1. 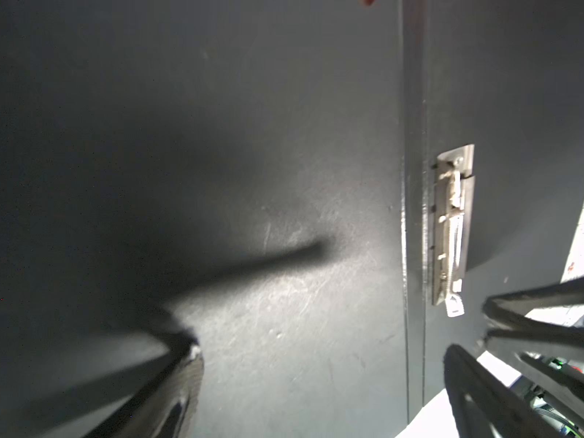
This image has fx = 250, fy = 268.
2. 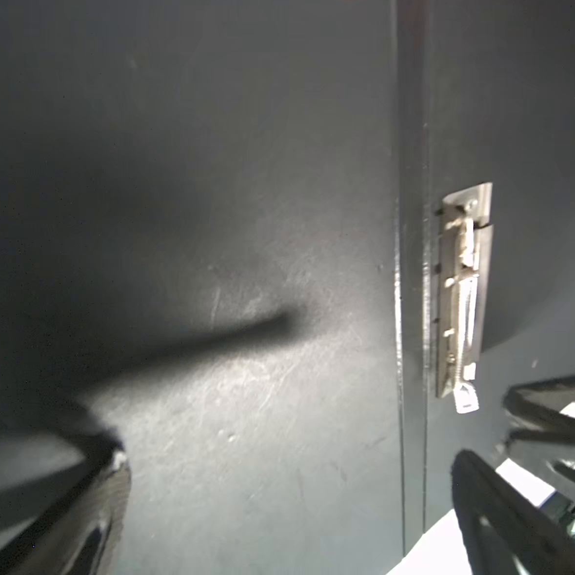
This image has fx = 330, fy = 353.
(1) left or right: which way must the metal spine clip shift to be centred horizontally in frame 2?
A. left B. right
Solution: A
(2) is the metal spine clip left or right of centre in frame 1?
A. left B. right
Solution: B
